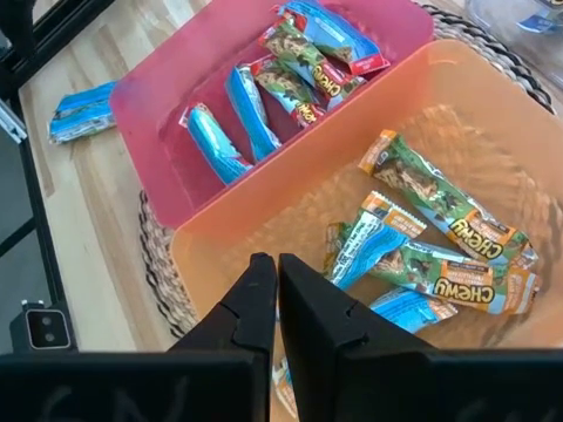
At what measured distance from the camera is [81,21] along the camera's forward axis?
0.55 meters

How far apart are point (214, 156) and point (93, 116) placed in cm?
20.6

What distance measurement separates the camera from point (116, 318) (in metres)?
0.38

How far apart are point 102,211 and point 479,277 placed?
377mm

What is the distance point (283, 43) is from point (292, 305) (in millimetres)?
327

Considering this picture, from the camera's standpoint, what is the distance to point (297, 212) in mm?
338

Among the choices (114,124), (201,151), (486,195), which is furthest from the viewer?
(114,124)

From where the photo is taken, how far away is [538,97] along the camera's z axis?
0.985ft

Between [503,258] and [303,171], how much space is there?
148 mm

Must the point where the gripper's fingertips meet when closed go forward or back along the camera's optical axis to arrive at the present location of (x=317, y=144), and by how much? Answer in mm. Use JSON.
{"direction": "forward", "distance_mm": 183}

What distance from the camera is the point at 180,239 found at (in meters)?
0.29

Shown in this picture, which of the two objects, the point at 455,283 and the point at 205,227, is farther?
the point at 205,227

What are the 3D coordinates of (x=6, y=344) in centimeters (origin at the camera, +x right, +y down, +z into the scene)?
(-117.2, 56.8, 151.7)

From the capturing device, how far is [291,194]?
12.92 inches

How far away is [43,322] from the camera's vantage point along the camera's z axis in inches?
14.31

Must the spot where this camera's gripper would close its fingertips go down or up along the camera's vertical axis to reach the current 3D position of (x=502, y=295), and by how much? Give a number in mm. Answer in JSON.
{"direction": "down", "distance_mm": 35}

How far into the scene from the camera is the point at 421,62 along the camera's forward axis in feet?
0.90

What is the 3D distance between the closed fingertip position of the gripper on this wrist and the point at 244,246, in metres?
0.24

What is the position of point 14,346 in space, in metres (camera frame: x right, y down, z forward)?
(-0.256, 0.130, 0.342)

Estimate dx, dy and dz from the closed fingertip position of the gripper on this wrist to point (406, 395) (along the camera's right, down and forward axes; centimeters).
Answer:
(1.3, 0.2, -6.7)

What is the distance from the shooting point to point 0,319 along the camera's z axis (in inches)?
62.09

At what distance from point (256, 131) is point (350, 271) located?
157mm

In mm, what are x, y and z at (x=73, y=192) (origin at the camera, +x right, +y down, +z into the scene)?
(-261, -23, 454)

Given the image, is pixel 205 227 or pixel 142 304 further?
pixel 142 304

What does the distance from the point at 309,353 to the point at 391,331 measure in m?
0.02

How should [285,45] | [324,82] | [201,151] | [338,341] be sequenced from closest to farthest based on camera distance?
[338,341], [324,82], [285,45], [201,151]
